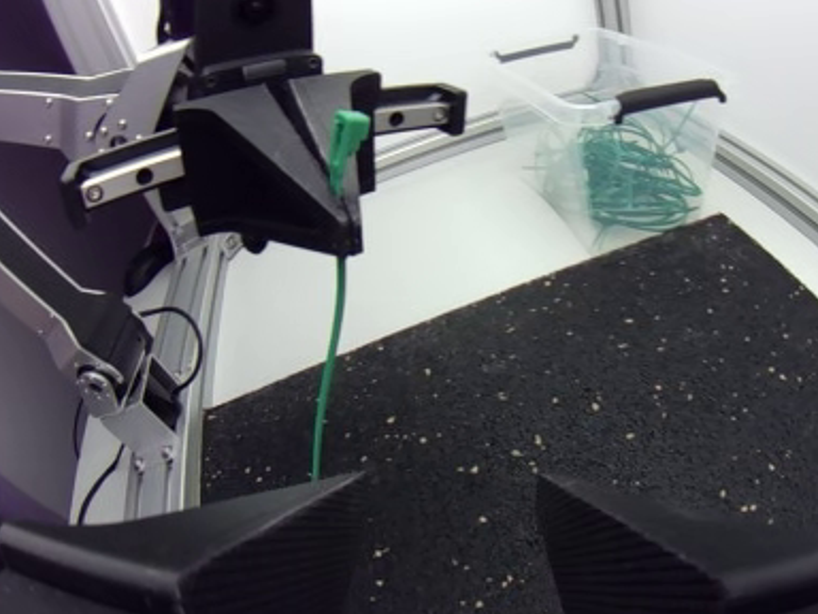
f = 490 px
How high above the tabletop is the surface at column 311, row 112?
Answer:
approx. 10.6 inches
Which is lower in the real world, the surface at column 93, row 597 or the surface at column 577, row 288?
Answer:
the surface at column 577, row 288
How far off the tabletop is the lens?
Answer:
approx. 11.9 inches
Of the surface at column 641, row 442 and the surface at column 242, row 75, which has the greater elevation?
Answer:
the surface at column 242, row 75
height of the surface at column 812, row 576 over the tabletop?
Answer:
approx. 9.7 inches
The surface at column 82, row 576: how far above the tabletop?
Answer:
approx. 10.5 inches
